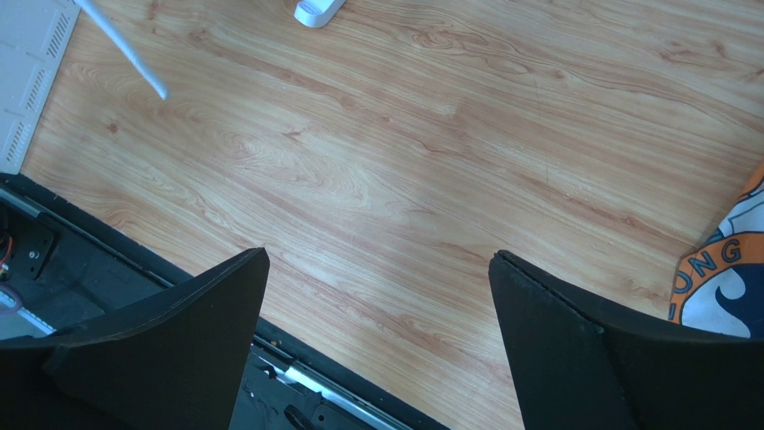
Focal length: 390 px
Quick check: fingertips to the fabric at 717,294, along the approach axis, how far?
About 7.7 centimetres.
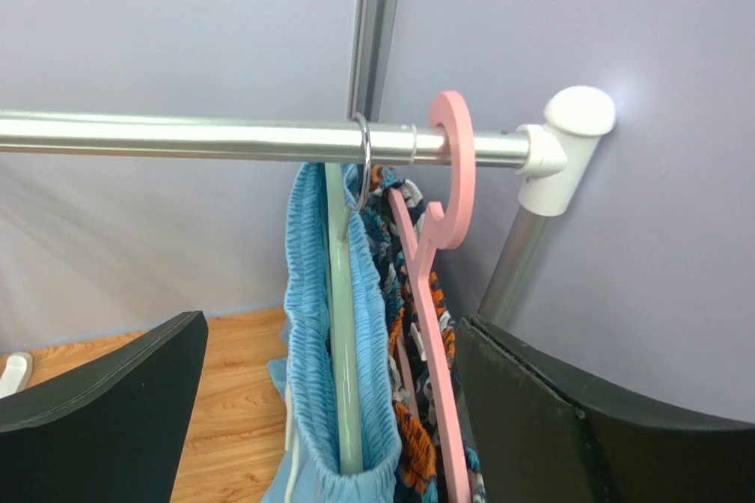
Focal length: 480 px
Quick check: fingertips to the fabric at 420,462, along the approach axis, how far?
About 1.7 centimetres.
